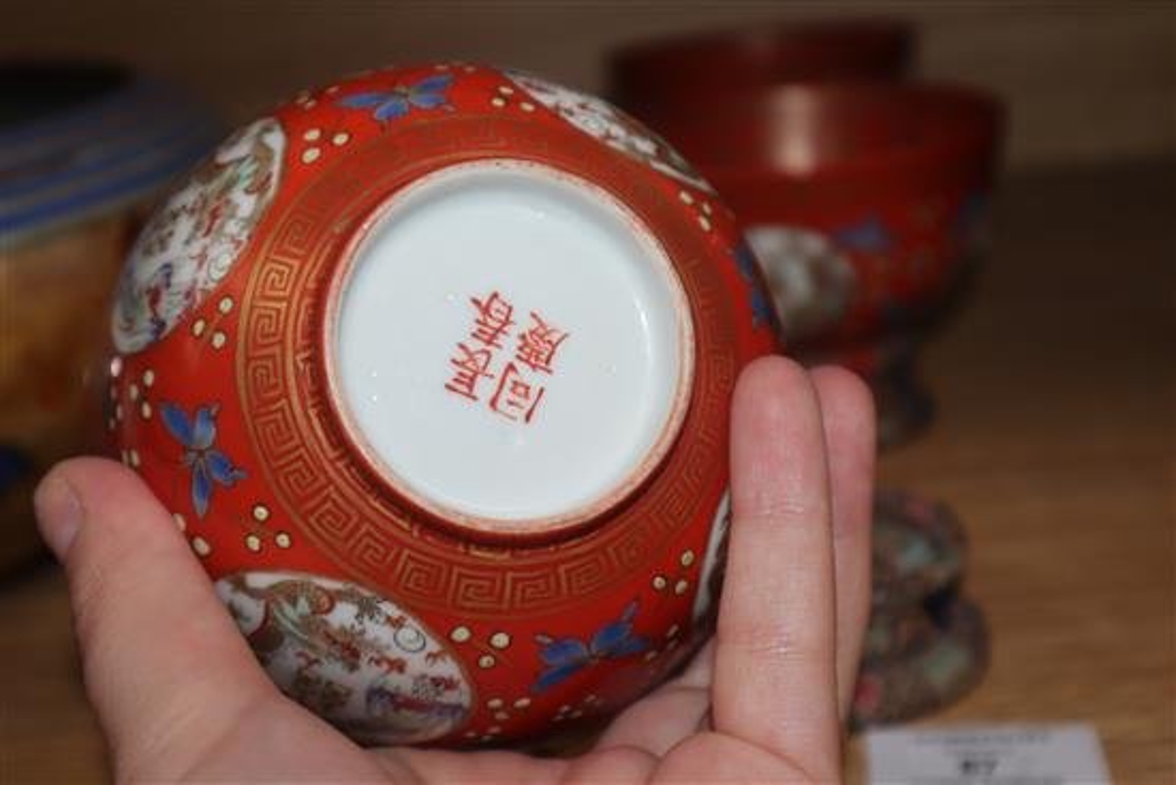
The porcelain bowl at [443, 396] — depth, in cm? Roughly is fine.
Approx. 43 cm.

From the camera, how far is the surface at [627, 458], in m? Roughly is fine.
Approx. 0.43 m.

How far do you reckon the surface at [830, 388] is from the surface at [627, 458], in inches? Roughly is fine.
Approx. 3 in.

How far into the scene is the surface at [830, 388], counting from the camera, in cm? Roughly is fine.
Approx. 48 cm.

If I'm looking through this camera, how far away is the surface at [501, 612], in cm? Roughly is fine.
Approx. 43 cm.

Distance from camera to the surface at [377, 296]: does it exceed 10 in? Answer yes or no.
Yes.

